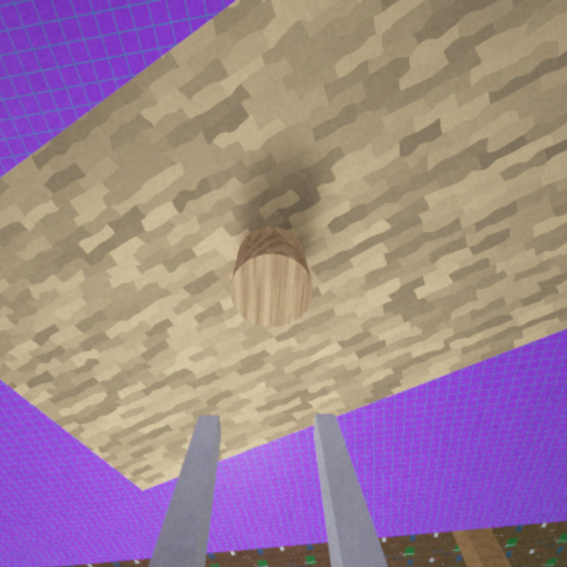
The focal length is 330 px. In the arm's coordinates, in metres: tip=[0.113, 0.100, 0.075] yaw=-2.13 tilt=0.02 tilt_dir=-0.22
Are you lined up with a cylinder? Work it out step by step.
Cylinder: pixel (271, 278)
Going straight down, the gripper lands at: (268, 274)
Error right in the picture ≈ 0.002 m
Error up in the picture ≈ -0.003 m
Picture right, in the arm's axes = (cos(yaw), sin(yaw)) = (cos(-2.13), sin(-2.13)) = (-0.531, -0.848)
Picture up, in the arm's axes = (-sin(yaw), cos(yaw)) = (0.848, -0.531)
Move = error right × picture right + error up × picture up = 0.002 × (-0.531, -0.848) + (-0.003) × (0.848, -0.531) = (-0.004, 0.000) m
Target = tip + move = (0.113, 0.100) + (-0.004, 0.000) = (0.109, 0.100) m
Length of the move = √((-0.004)² + 0.000²) = 0.004 m
Lined up (within 0.02 m)? 0.004 < 0.02, so yes
